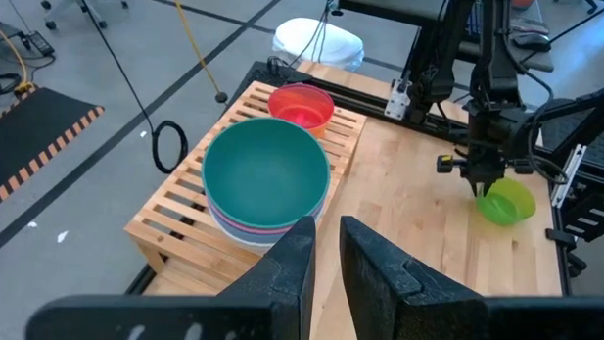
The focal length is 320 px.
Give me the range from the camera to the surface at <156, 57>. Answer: Around 2491 millimeters
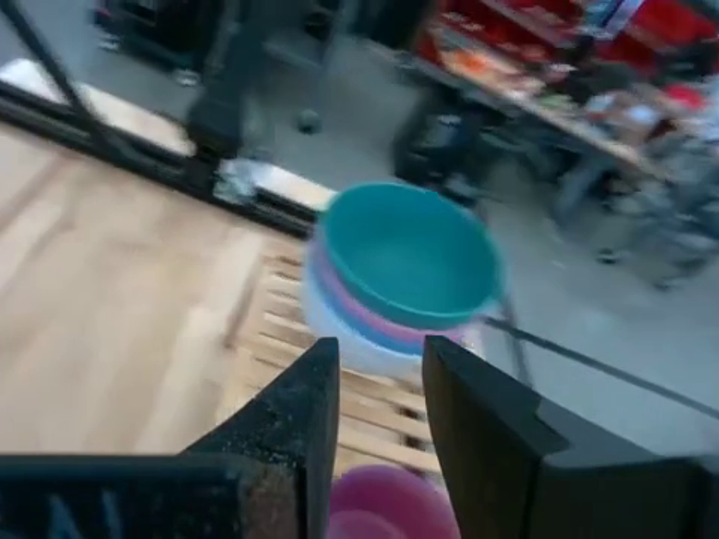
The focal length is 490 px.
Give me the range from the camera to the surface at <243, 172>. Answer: Around 782 millimeters
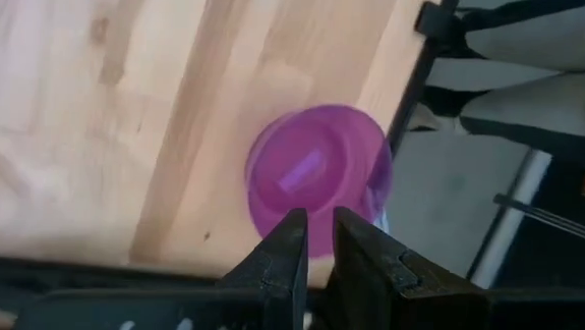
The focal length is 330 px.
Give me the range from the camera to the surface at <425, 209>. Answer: Around 1581 millimeters
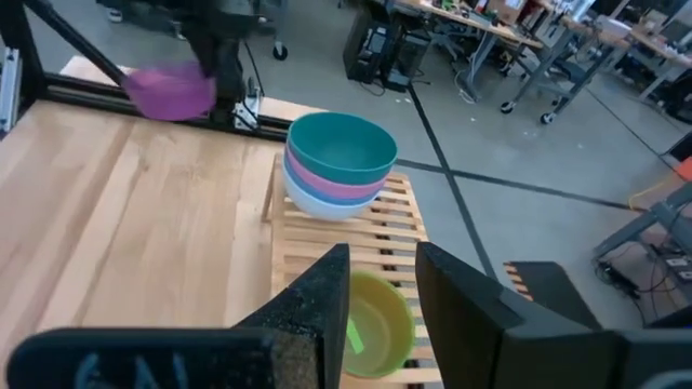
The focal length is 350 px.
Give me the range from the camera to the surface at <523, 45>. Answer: Around 3536 millimeters
